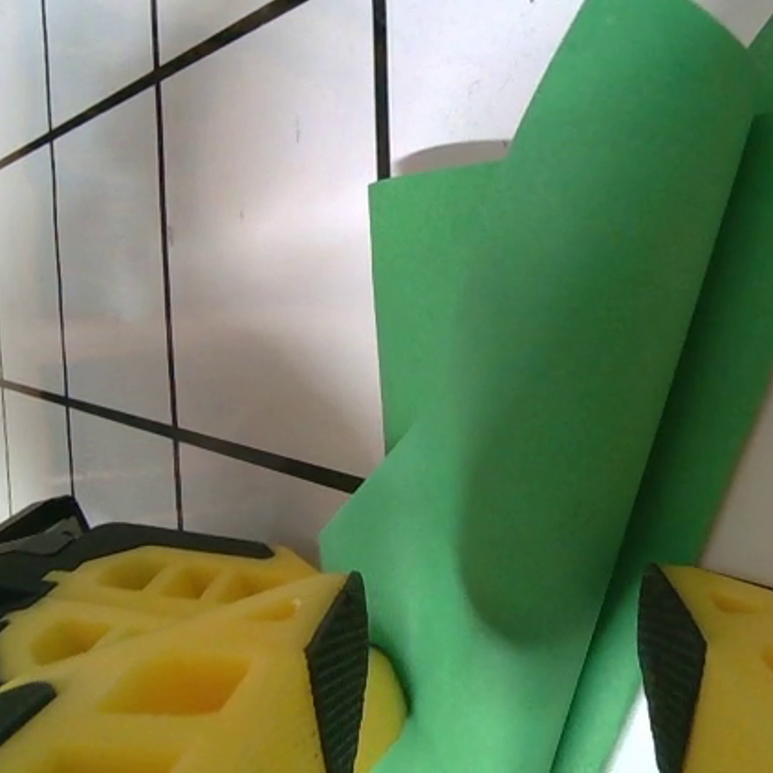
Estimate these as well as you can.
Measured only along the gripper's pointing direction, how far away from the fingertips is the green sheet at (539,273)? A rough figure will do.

About 1 cm

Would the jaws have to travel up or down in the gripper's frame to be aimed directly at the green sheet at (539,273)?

Up

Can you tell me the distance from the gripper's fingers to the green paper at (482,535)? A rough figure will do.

About 1 cm

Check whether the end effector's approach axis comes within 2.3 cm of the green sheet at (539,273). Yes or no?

No

